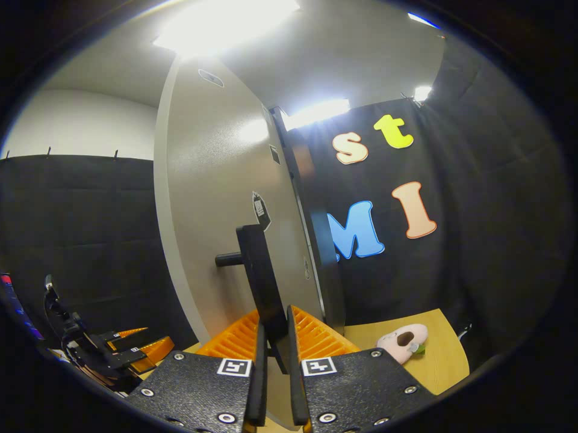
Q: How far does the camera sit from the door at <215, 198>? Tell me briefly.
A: About 147 mm from the camera.
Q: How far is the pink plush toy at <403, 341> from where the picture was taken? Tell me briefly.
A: 395 mm from the camera.
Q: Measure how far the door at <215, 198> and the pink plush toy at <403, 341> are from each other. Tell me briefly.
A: 660 mm or so.
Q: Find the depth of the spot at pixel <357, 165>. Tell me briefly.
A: That's 988 mm.
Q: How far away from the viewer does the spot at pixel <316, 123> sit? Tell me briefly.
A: Roughly 1137 mm from the viewpoint.
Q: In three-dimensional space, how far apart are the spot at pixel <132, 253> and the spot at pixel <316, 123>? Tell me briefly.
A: About 1463 mm apart.
